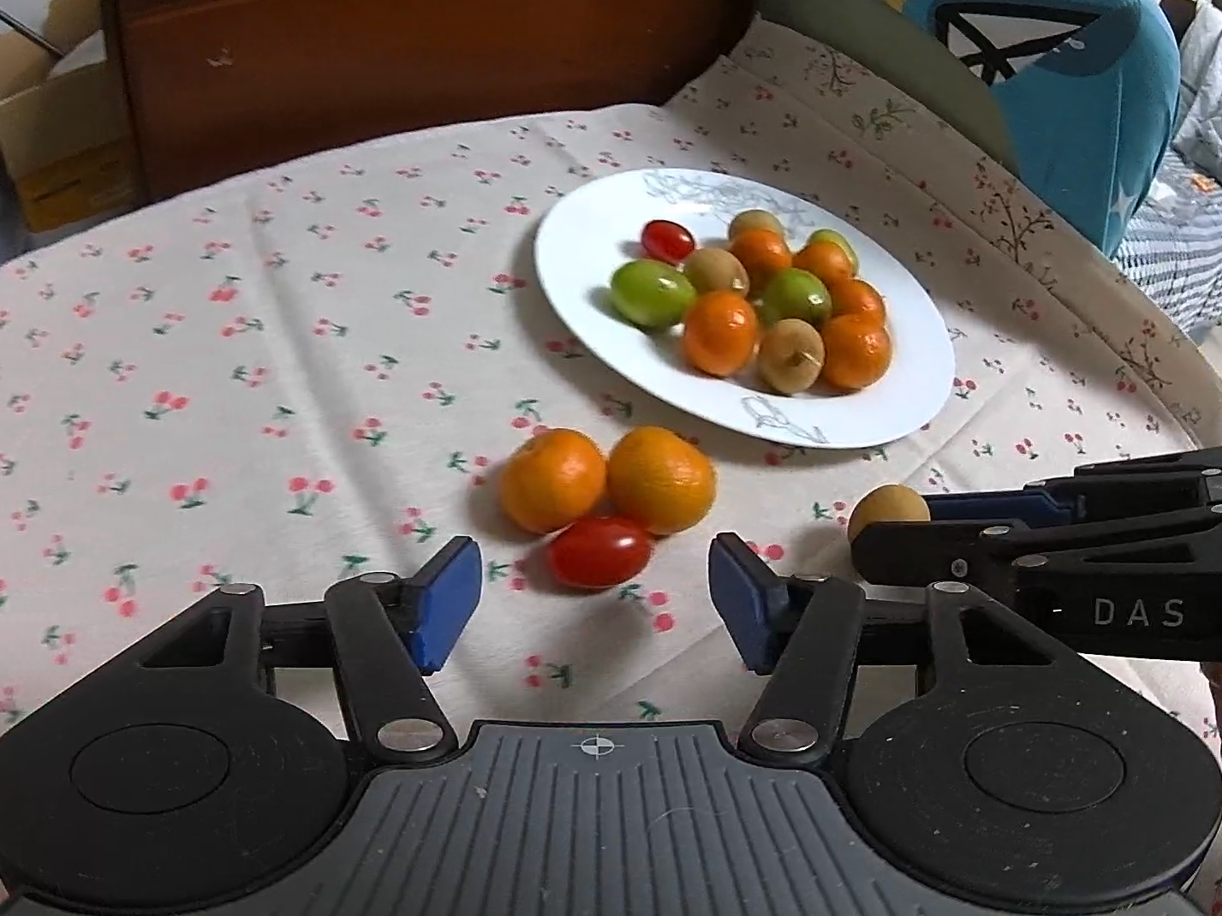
How wide does the hand have to open to take the red cherry tomato at pixel (x=595, y=554) (mm)?
21 mm.
whats closer to the camera the cherry-print cloth at pixel (x=281, y=377) or the red cherry tomato at pixel (x=595, y=554)
A: the red cherry tomato
B: the cherry-print cloth
A
What's the length of the vector from the wooden headboard at pixel (x=286, y=25) to the red cherry tomato at pixel (x=595, y=554)?
A: 487 mm
B: 168 mm
C: 341 mm
D: 239 mm
C
longest dimension the red cherry tomato at pixel (x=595, y=554)
A: 17 mm
B: 10 mm
C: 51 mm
D: 30 mm
D
Distance of the wooden headboard at pixel (x=286, y=25) from the lens?
A: 297 mm
B: 156 mm
A
